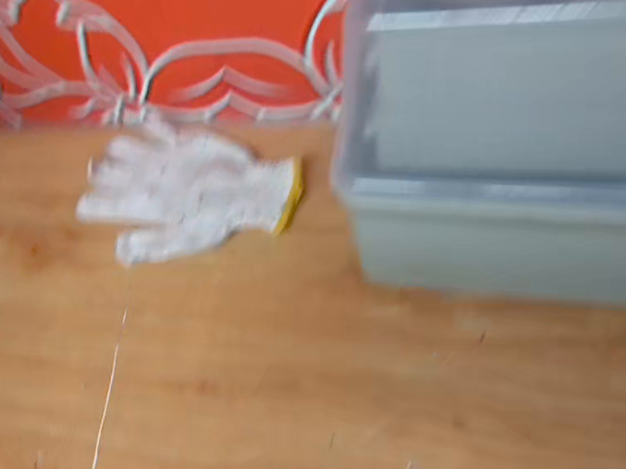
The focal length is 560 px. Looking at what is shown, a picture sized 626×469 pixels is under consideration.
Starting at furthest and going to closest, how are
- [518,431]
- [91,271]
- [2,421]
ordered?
[91,271]
[2,421]
[518,431]

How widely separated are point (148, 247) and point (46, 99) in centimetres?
26.5

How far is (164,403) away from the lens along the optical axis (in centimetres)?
39.4

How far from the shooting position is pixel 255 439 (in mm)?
373

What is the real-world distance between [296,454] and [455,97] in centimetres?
22.4

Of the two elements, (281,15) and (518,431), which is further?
(281,15)

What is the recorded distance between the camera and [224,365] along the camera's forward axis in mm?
409

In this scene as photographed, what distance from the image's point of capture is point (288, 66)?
554mm

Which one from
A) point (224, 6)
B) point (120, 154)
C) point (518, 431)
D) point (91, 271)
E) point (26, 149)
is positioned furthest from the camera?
point (26, 149)

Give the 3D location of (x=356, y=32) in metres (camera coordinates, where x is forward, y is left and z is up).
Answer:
(0.295, -0.018, 0.092)

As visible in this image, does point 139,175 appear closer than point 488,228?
No

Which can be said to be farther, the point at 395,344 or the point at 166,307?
the point at 166,307

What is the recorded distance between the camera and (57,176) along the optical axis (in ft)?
1.839

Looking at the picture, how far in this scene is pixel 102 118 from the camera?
0.629 metres

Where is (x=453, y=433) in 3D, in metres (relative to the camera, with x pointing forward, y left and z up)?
(0.366, -0.087, -0.120)

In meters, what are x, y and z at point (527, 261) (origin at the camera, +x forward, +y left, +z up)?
(0.372, -0.128, -0.018)

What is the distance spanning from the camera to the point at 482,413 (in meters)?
0.373

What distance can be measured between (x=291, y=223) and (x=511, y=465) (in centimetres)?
23.9

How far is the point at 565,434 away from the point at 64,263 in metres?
0.414

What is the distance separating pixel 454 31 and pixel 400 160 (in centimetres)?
8.0

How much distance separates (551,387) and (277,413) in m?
0.178

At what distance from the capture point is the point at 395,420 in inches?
14.72

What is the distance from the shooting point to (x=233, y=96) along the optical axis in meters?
0.584
